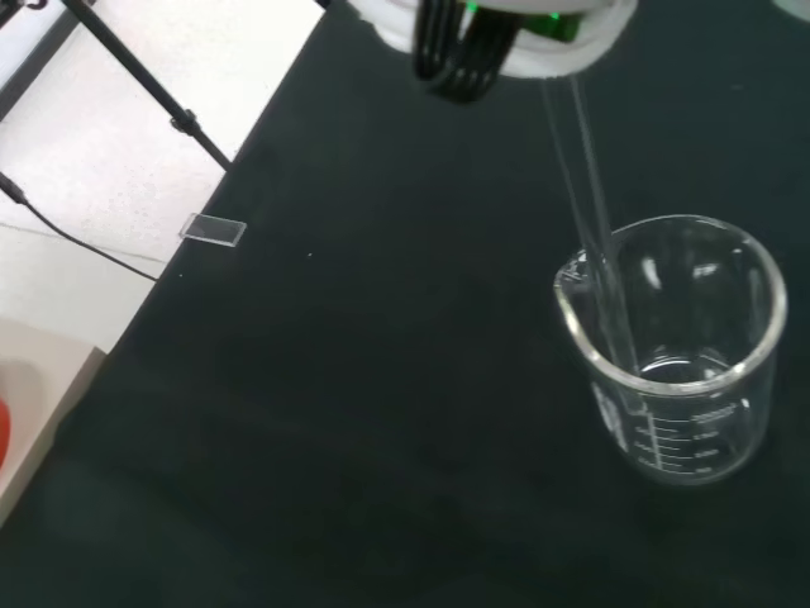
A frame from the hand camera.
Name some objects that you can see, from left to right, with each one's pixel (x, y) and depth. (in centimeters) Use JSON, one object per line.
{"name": "red object", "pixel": [5, 421], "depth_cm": 46.4}
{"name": "white box", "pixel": [43, 375], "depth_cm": 47.9}
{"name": "black tripod", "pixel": [185, 122], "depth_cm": 111.6}
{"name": "clear glass beaker", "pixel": [706, 303], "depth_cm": 29.3}

